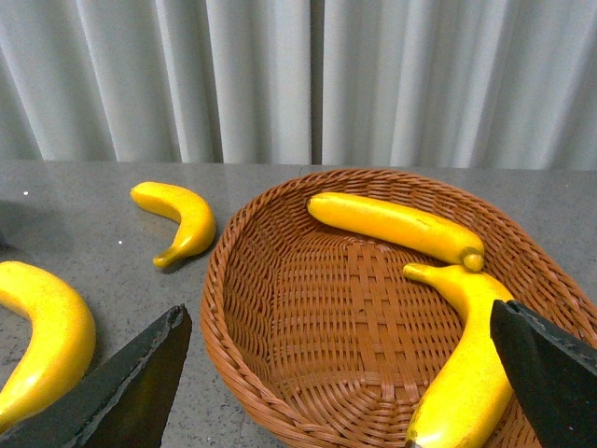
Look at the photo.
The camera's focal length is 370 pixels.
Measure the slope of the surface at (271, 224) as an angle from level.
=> 70 deg
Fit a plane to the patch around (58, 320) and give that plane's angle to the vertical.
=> 84 deg
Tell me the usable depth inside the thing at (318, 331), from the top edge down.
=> 0.057 m
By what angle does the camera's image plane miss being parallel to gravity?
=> 29 deg
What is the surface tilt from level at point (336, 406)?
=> 2 deg
